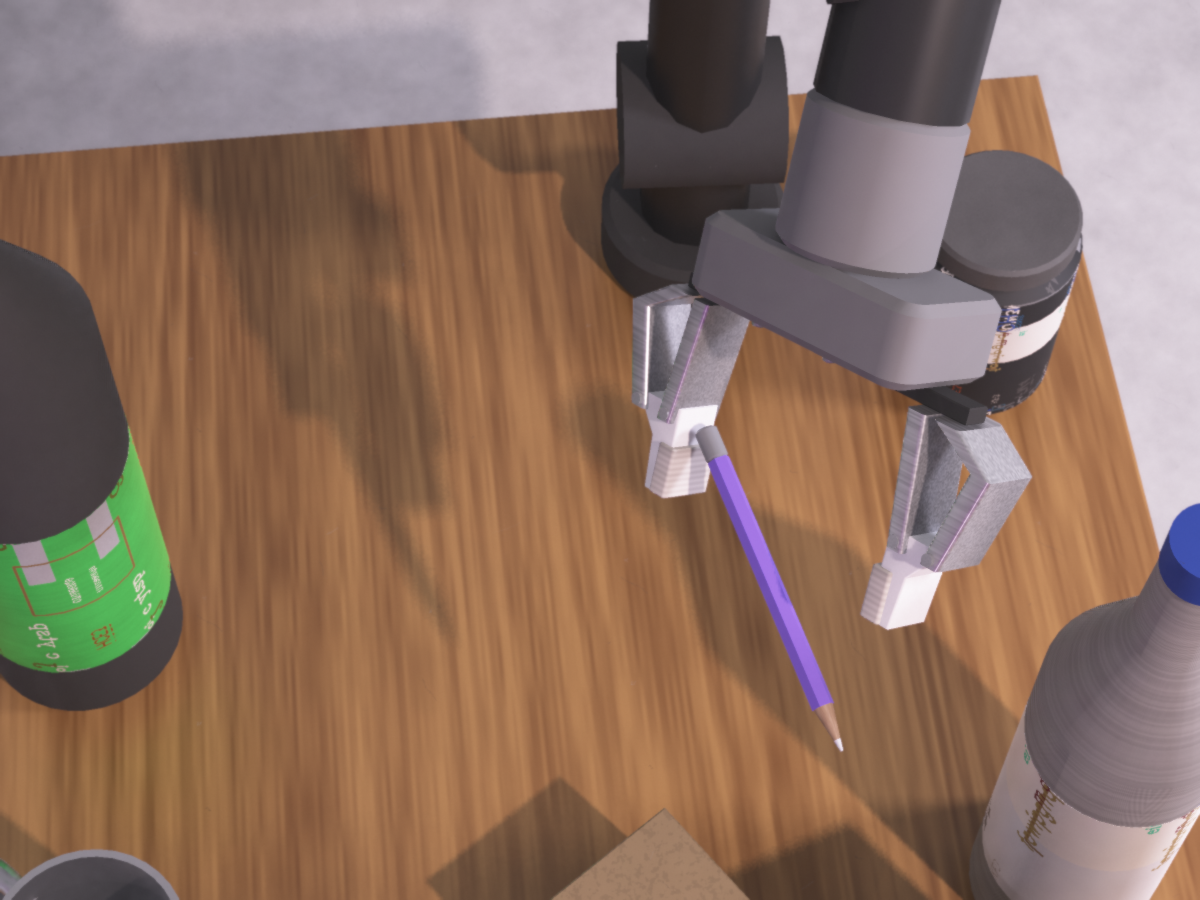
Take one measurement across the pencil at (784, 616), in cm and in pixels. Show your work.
Physical span ≈ 12.6 cm
Edge pixels: (703, 427), (842, 750)
Span in the image = √((842 - 703)² + (750 - 427)²) = 352 px
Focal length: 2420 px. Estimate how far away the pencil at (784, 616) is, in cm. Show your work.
Distance from the camera = focal length · physical span / span in the image = 2420 · 12.6 / 352 = 86.6 cm
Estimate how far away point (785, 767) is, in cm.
106.9
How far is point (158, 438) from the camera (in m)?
1.15
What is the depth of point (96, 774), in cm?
106.4
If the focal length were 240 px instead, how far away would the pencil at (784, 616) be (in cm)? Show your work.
Distance from the camera = focal length · physical span / span in the image = 240 · 12.6 / 352 = 8.6 cm
